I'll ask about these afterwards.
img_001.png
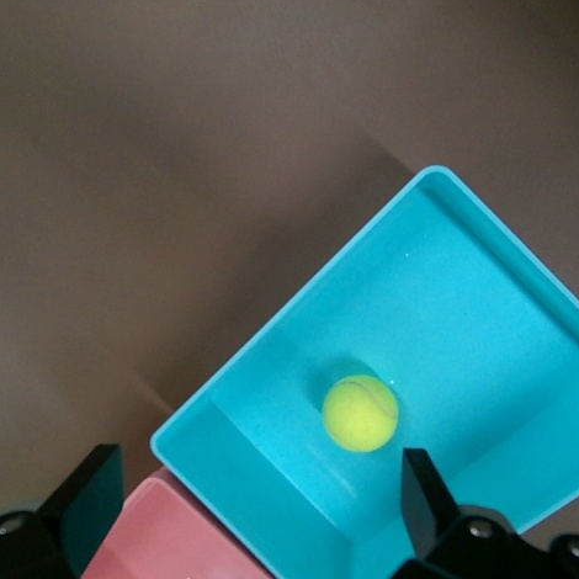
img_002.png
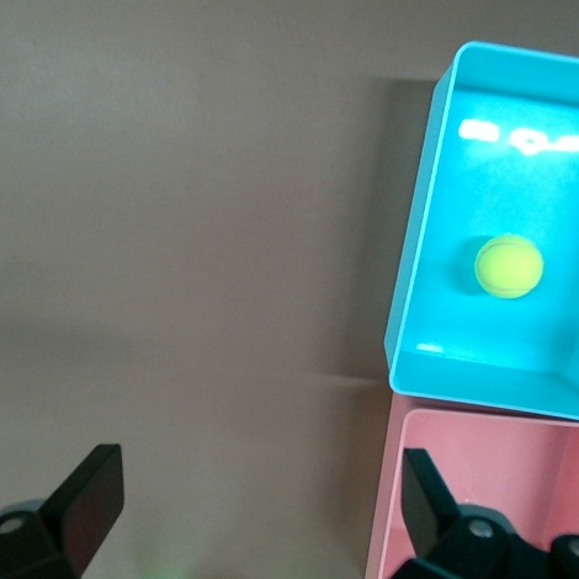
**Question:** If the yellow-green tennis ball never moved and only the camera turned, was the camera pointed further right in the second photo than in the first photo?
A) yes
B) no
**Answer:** B

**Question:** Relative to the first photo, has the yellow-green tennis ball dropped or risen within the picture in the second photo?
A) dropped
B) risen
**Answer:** B

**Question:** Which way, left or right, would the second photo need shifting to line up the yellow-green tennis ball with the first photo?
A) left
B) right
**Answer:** A

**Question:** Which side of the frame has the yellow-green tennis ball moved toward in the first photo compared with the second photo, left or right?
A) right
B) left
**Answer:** B

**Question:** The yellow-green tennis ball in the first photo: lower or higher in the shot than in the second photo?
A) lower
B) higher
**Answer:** A

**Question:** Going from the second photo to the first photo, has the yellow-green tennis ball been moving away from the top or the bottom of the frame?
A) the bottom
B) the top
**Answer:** B

